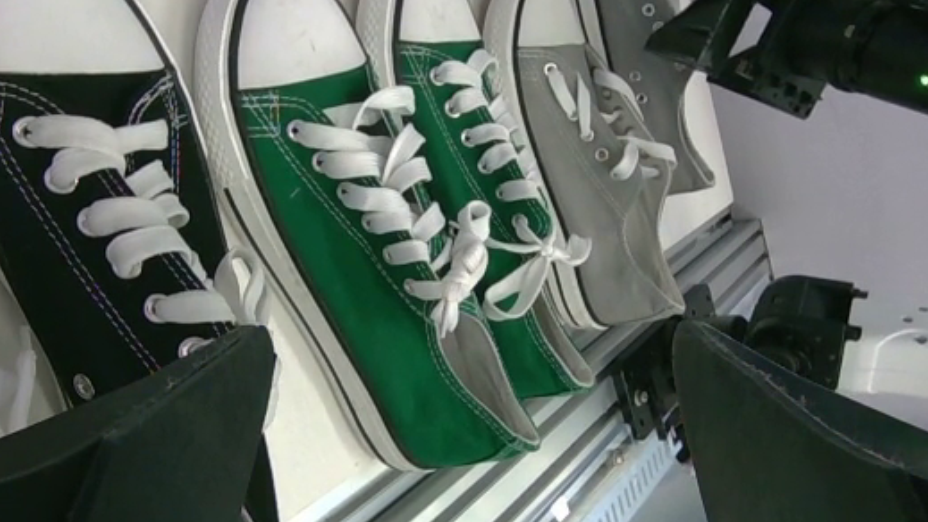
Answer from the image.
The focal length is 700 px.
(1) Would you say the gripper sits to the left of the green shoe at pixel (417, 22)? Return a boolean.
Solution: false
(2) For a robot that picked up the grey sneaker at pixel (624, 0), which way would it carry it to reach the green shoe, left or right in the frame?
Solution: left
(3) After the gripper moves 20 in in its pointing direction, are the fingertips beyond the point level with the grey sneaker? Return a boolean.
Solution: true
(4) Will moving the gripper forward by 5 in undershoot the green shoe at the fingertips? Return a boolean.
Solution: true
